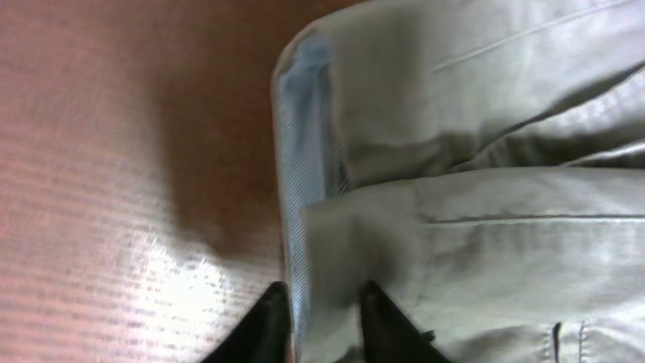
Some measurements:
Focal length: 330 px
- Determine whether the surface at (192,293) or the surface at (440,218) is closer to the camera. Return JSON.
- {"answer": "surface at (440,218)"}
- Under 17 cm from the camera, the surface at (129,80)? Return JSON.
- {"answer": true}
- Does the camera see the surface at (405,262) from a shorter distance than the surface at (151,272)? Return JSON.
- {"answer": true}
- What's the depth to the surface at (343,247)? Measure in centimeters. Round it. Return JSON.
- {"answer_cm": 9}
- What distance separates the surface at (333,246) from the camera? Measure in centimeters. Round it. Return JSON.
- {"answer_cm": 9}
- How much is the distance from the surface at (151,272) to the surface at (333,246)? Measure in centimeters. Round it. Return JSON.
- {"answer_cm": 7}
